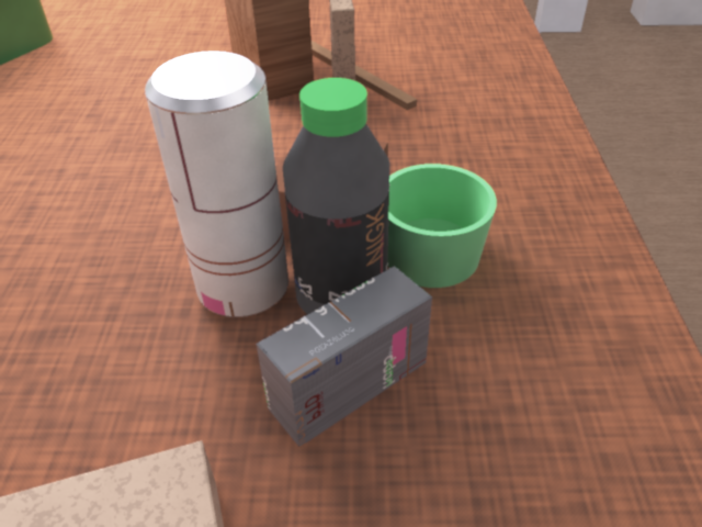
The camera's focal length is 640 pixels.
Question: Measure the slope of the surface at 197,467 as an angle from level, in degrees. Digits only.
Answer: 1

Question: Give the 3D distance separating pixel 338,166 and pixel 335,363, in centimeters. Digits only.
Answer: 8.8

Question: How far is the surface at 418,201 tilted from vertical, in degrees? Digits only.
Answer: 6

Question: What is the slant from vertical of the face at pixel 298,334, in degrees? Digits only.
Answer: 90

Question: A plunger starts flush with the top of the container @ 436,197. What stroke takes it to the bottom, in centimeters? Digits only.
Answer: 3.6

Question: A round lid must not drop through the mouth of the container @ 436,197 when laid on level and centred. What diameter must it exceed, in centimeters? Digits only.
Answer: 6.0

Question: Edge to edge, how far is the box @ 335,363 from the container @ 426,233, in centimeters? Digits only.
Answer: 3.5

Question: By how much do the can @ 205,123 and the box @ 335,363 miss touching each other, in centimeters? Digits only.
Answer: 5.3

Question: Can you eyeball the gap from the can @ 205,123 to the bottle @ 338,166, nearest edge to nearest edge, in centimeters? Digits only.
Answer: 0.4

